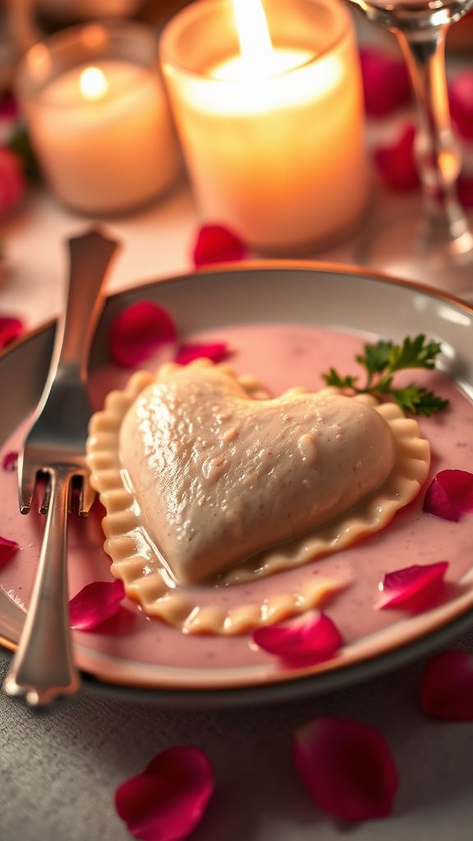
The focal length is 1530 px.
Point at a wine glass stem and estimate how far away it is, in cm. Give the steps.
Position in the image: (436, 137)
Endpoints: (420, 33), (454, 250)
Size in pixels = sqrt((454 - 420)^2 + (250 - 33)^2) = 220 px
Physical size: about 8.9 cm
Depth = focal length * physical size / size in pixels = 1530 * 8.9 / 220 = 61.9 cm
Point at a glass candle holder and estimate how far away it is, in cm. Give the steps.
Position in the image: (100, 116)
Endpoints: (75, 27), (124, 210)
Size in pixels = sqrt((124 - 75)^2 + (210 - 27)^2) = 189 px
Physical size: about 8.7 cm
Depth = focal length * physical size / size in pixels = 1530 * 8.7 / 189 = 70.4 cm
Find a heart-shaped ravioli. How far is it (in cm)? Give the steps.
Position in the image: (242, 476)
Endpoints: (96, 486), (427, 461)
Size in pixels = sqrt((427 - 96)^2 + (486 - 461)^2) = 332 px
Physical size: about 10.6 cm
Depth = focal length * physical size / size in pixels = 1530 * 10.6 / 332 = 48.8 cm
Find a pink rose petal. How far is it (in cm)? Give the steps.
Position in the image: (346, 768)
Endpoints: (305, 726), (389, 812)
Size in pixels = sqrt((389 - 305)^2 + (812 - 726)^2) = 120 px
Physical size: about 3.5 cm
Depth = focal length * physical size / size in pixels = 1530 * 3.5 / 120 = 44.6 cm
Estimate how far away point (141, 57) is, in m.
0.716
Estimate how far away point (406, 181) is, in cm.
68.1
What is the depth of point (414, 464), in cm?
49.5
